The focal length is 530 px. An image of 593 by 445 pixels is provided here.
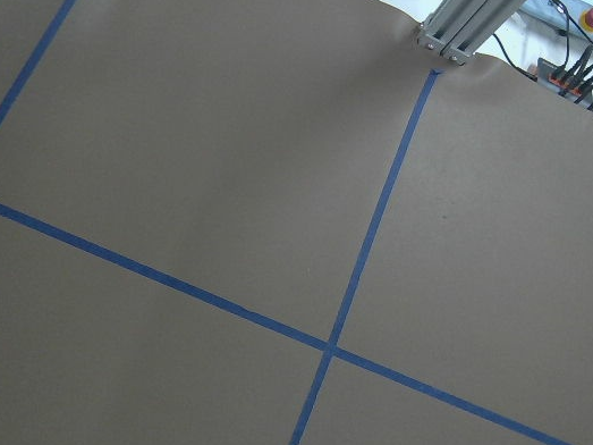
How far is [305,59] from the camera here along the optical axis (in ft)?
1.984

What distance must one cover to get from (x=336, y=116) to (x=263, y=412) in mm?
327

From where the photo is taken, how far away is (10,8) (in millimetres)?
556

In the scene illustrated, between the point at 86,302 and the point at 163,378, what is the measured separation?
0.105 m

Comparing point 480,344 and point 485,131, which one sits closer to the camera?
point 480,344

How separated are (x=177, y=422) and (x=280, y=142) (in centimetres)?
30.5

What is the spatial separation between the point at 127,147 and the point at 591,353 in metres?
0.567

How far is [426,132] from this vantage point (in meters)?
0.615

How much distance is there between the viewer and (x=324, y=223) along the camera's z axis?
1.878 feet

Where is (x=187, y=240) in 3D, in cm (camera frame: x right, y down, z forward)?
(-11.1, 1.8, 54.3)

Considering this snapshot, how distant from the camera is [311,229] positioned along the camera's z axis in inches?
22.37

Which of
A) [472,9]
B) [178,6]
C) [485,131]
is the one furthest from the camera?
[485,131]

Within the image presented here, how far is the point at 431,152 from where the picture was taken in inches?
24.07

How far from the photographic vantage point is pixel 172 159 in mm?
556

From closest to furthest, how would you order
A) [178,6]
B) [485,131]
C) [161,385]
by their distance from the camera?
1. [161,385]
2. [178,6]
3. [485,131]

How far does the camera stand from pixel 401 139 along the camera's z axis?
0.608 metres

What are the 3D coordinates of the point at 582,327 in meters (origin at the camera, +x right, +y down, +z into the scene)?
(0.333, 0.122, 0.604)

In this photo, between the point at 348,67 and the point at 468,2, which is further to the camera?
the point at 348,67

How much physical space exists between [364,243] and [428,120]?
16.9cm

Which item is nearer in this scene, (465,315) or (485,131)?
(465,315)

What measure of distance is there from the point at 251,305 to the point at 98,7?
359 millimetres

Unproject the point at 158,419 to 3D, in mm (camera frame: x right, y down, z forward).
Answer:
(-132, 188, 506)

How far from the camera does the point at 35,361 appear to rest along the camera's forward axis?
0.497 m
